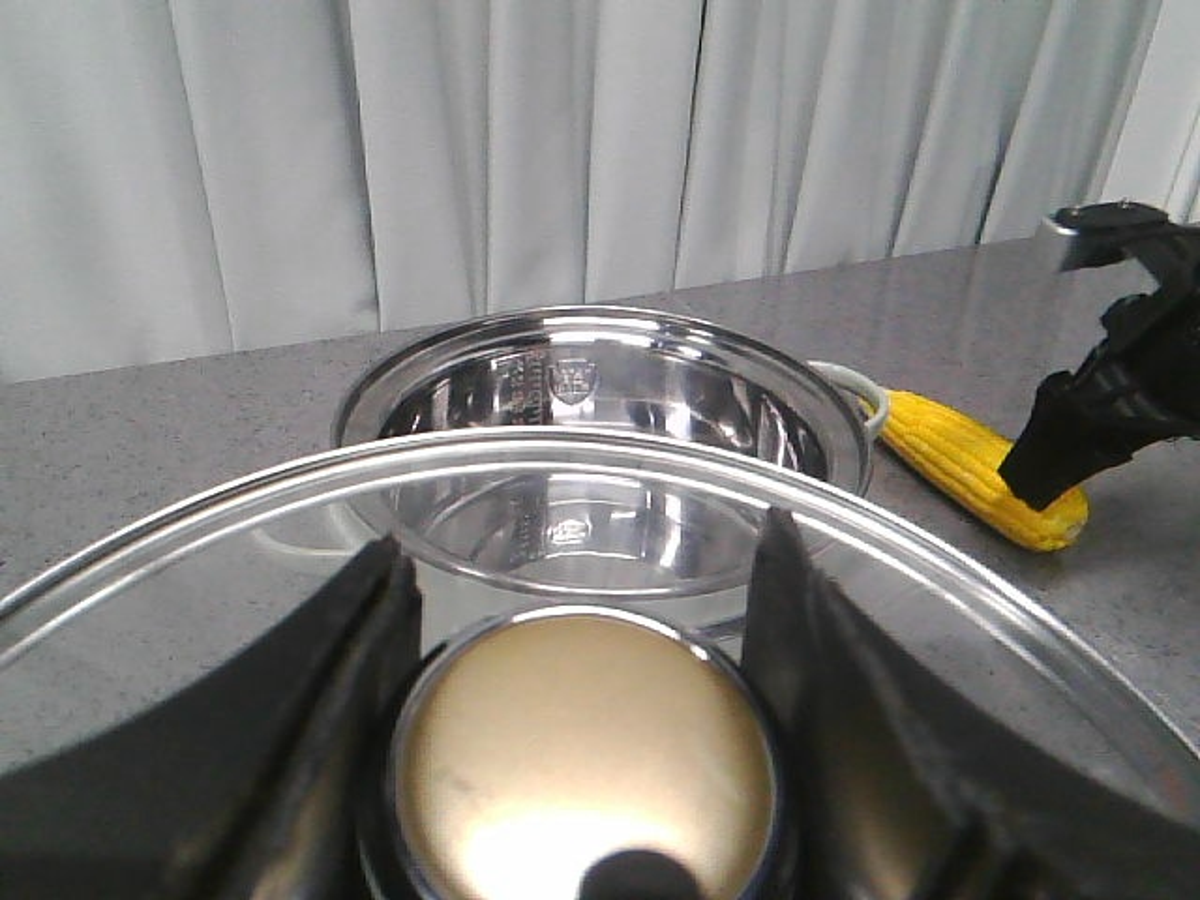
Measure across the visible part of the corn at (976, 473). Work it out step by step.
True span ~ 4.9 cm
Endpoints: (958, 502), (1002, 436)
Apparent span = sqrt((1002 - 958)**2 + (502 - 436)**2) = 79 px
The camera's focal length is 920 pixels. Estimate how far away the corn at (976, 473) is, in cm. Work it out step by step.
Depth = focal length * true span / apparent span = 920 * 4.9 / 79 = 57.1 cm
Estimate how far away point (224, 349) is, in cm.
73.3
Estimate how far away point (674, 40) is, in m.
0.755
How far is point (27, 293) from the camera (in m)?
0.657
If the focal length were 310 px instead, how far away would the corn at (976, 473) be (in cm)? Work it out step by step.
Depth = focal length * true span / apparent span = 310 * 4.9 / 79 = 19.2 cm
